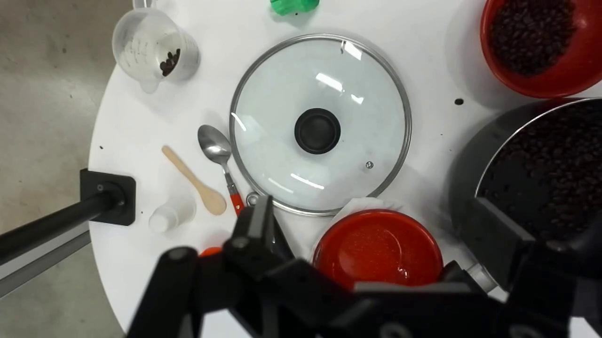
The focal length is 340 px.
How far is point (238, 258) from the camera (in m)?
0.108
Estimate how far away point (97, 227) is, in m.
0.544
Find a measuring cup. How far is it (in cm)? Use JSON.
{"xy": [136, 52], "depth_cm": 44.2}
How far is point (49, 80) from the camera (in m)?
1.273
